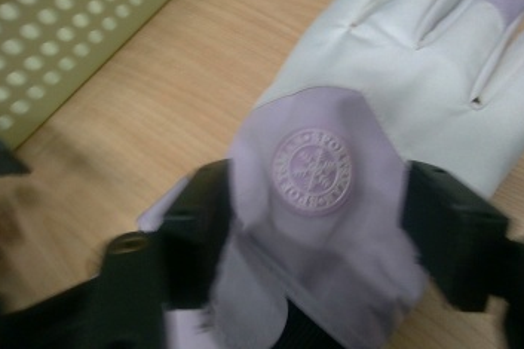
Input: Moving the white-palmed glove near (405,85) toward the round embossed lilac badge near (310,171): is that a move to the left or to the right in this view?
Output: left
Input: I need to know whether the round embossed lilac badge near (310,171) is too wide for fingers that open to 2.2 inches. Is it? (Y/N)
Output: N
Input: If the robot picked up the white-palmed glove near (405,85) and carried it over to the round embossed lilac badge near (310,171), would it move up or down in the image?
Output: down
